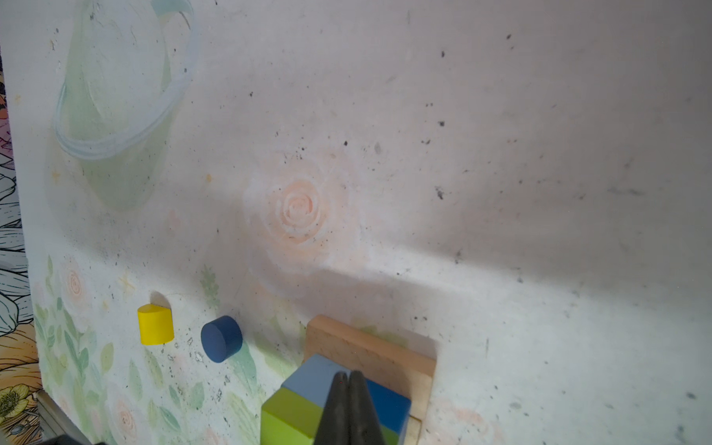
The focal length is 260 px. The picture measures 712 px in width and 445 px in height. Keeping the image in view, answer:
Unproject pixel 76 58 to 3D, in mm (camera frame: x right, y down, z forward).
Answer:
(-292, -160, 275)

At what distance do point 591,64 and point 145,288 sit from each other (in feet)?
1.180

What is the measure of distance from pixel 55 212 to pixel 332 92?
1.411 ft

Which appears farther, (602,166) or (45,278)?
(45,278)

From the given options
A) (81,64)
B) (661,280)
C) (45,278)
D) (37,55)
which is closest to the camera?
(661,280)

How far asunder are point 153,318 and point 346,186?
224mm

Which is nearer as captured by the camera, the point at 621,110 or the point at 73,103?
the point at 621,110

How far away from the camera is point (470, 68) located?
0.123 m

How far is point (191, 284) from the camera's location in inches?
8.88

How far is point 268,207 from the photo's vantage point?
18.1cm

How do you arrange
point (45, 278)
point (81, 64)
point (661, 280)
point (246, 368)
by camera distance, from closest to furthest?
point (661, 280) < point (246, 368) < point (81, 64) < point (45, 278)

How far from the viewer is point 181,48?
20.4 centimetres

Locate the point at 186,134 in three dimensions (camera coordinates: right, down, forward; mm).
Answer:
(-135, -65, 210)

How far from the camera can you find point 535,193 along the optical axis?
11.6 cm

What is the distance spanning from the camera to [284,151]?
171mm

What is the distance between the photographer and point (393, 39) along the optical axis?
0.448ft

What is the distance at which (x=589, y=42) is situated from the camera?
4.19 inches

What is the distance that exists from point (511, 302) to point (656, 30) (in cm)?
10.5

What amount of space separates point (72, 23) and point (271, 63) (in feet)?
0.900

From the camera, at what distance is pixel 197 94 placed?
201 mm

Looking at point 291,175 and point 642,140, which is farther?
point 291,175

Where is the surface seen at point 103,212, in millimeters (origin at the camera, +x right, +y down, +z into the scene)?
(-278, -11, 282)
